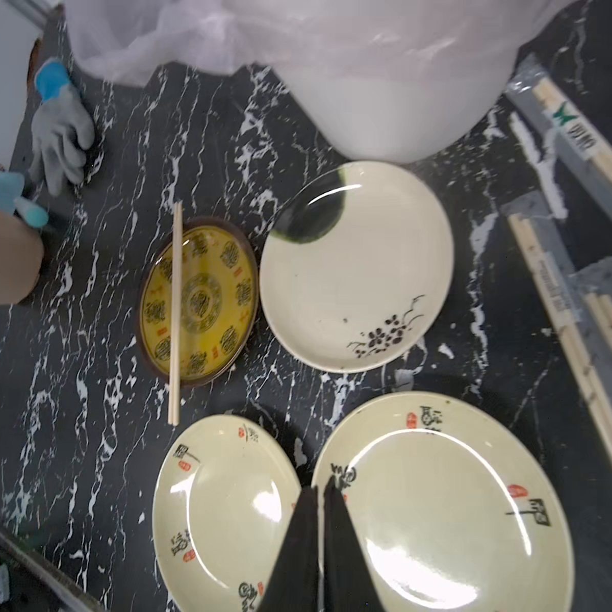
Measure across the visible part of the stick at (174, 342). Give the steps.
True span ≈ 19.7 cm
Endpoints: (173, 425), (177, 202)
Span in the image = √((177 − 173)² + (425 − 202)²) = 223 px
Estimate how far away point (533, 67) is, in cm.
23.6
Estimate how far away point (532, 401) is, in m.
0.209
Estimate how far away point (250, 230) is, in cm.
32.4
